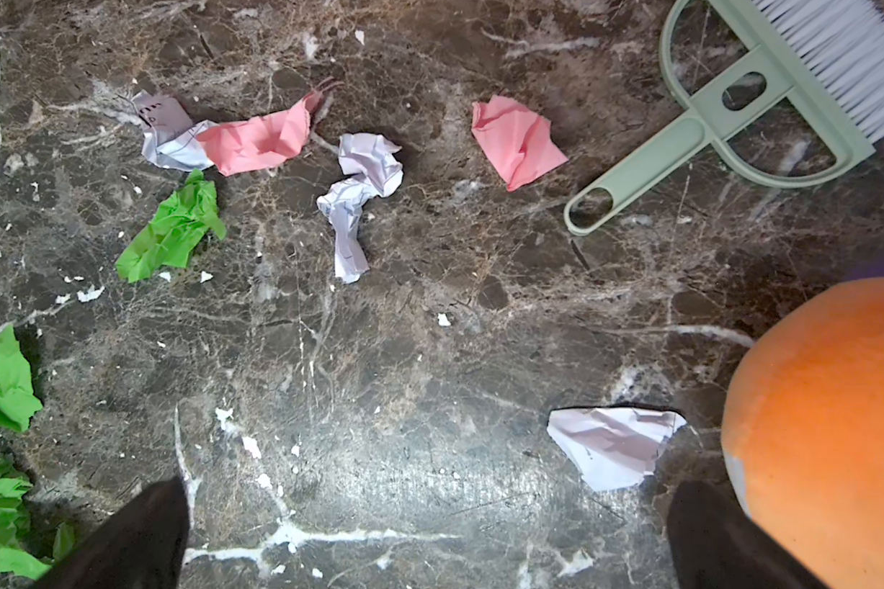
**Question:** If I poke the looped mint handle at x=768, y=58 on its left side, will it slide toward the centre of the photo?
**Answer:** no

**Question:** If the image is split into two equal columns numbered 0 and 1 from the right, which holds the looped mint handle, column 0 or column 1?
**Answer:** column 0

